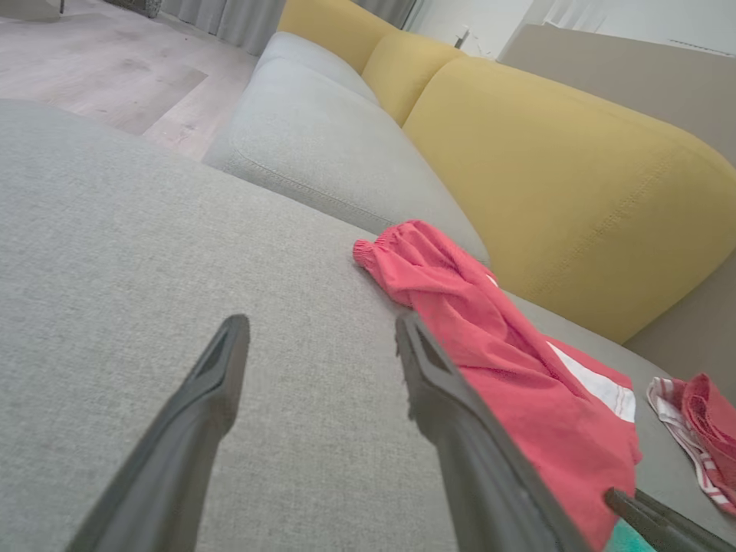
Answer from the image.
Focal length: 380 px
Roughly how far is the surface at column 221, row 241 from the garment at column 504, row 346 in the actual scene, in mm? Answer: approx 228 millimeters
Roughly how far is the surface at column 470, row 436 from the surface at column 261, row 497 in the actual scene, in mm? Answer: approx 131 millimeters
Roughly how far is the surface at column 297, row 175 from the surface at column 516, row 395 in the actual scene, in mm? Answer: approx 454 millimeters
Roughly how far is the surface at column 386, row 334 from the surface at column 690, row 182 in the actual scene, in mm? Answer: approx 627 millimeters
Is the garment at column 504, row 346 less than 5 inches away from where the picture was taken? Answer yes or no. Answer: No
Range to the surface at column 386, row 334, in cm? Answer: Around 29.1 centimeters.
